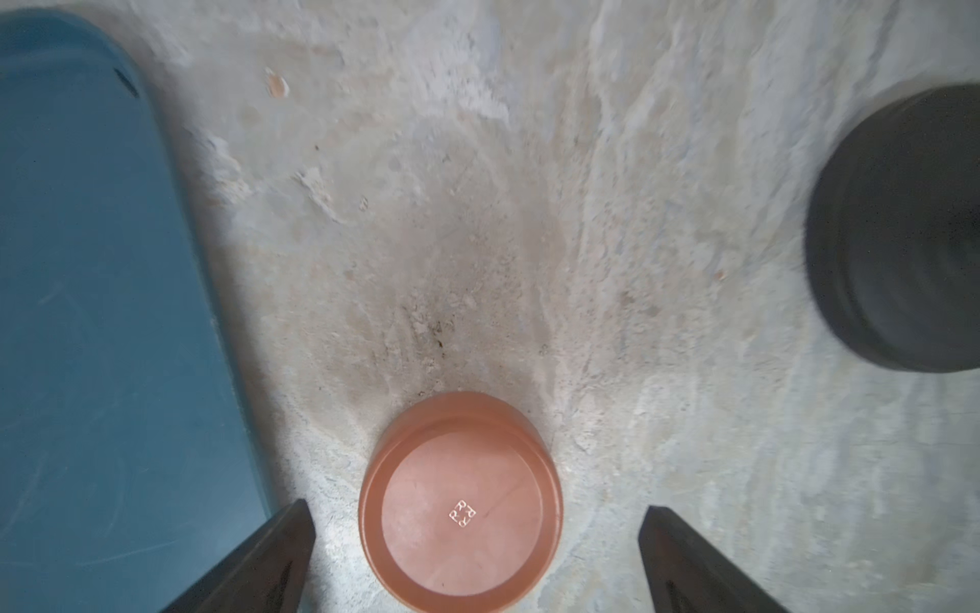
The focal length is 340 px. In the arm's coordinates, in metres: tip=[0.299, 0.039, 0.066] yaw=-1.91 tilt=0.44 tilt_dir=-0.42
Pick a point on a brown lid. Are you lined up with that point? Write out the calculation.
Brown lid: at (462, 510)
Going straight down, the gripper lands at: (472, 457)
Gap right in the picture ≈ -0.003 m
Gap up in the picture ≈ -0.020 m
Picture right, in the arm's axes = (cos(yaw), sin(yaw)) = (cos(-1.91), sin(-1.91)) = (-0.333, -0.943)
Picture up, in the arm's axes = (-sin(yaw), cos(yaw)) = (0.943, -0.333)
Move = gap right · picture right + gap up · picture up = -0.003 · (-0.333, -0.943) + (-0.020) · (0.943, -0.333) = (-0.018, 0.009) m
New position = tip + move = (0.299, 0.039) + (-0.018, 0.009) = (0.281, 0.048) m
Length of the move = √((-0.018)² + 0.009²) = 0.02012 m
Lined up (within 0.02 m)? 0.02012 ≥ 0.02, so no
